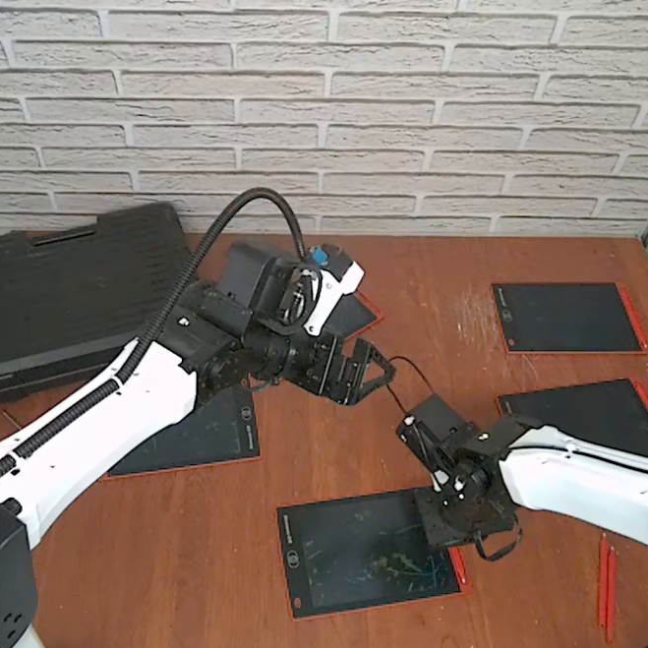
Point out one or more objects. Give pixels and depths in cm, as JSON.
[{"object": "black plastic tool case", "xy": [44, 305], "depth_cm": 106.4}]
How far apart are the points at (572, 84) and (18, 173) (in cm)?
87.9
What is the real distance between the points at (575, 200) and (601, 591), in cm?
64.6
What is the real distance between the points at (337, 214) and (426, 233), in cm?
16.1
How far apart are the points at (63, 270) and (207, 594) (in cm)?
56.0
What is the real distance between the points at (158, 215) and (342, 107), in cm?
33.9
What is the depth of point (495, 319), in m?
1.121
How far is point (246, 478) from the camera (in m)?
0.952
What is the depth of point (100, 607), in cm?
84.6
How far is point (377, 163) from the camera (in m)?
1.161
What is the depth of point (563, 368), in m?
1.065
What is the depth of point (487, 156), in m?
1.152
